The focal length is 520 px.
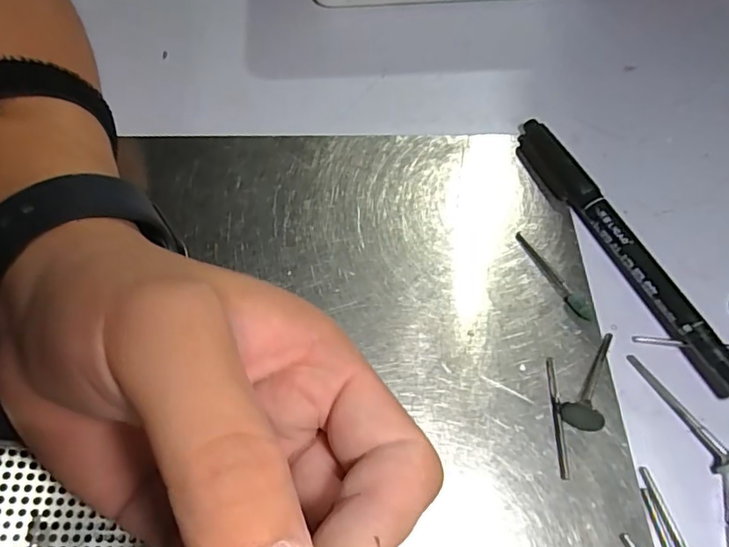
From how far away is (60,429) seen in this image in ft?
0.433

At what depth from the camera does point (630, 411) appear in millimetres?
207

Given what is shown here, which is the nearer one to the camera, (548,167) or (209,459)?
(209,459)

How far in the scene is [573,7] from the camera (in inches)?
11.64

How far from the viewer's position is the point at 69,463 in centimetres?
13.5

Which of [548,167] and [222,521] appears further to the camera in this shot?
[548,167]

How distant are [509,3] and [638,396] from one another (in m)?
0.214

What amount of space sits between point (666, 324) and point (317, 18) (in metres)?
0.227

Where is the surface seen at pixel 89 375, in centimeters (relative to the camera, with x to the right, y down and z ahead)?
(-5.9, 2.2, 10.5)

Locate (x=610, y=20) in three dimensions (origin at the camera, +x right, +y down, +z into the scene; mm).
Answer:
(127, -134, 292)

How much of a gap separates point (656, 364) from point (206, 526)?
0.188 meters

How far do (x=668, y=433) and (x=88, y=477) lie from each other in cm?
19.6

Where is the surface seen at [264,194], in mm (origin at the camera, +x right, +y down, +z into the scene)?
(-48, -36, 235)

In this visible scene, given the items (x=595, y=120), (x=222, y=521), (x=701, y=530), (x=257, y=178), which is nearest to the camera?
(x=222, y=521)

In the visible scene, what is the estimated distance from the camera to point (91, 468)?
0.443 ft

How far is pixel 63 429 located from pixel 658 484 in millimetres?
194

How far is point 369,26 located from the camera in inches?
11.40

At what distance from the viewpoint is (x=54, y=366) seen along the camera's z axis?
108 mm

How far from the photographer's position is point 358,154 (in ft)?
0.814

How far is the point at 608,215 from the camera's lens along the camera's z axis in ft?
0.752

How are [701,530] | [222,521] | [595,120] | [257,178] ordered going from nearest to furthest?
[222,521] → [701,530] → [257,178] → [595,120]

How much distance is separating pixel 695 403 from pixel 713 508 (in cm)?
3.6

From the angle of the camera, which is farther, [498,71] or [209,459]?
[498,71]
